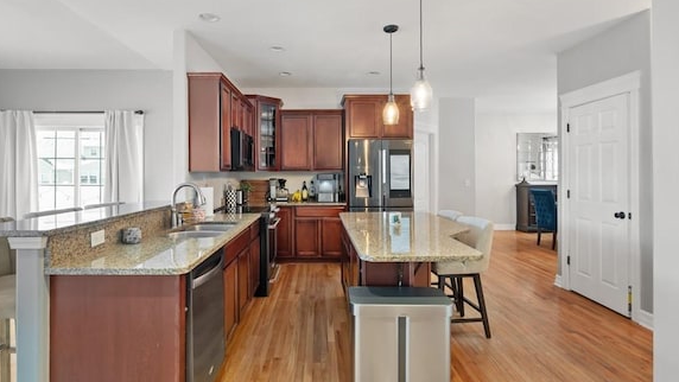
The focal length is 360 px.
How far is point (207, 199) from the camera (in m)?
3.63
